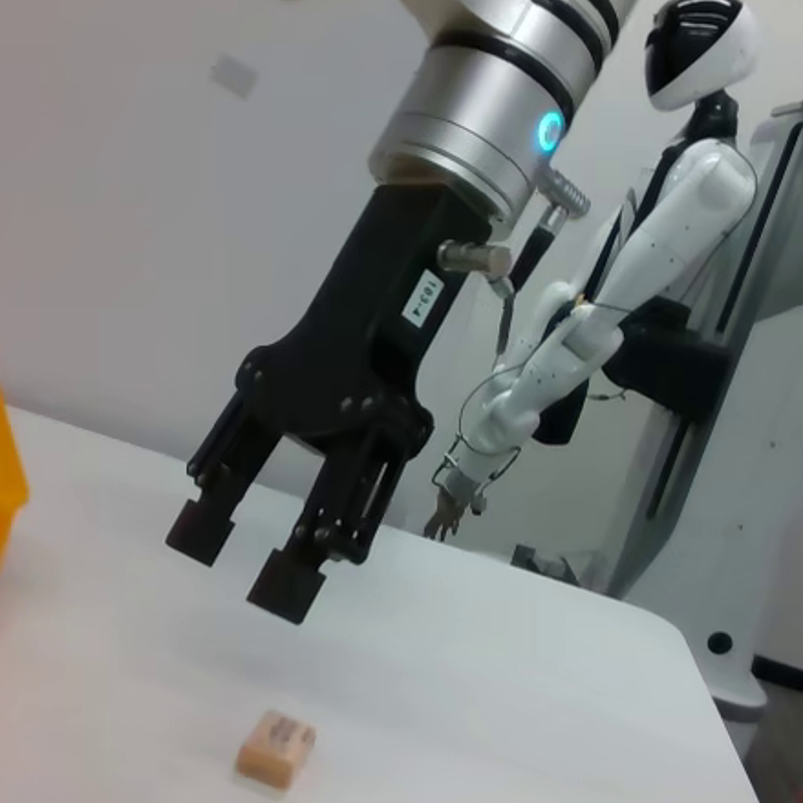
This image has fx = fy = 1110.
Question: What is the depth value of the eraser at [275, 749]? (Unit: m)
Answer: The depth is 0.428 m.

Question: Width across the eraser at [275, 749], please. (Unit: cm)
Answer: Close to 2.3 cm.

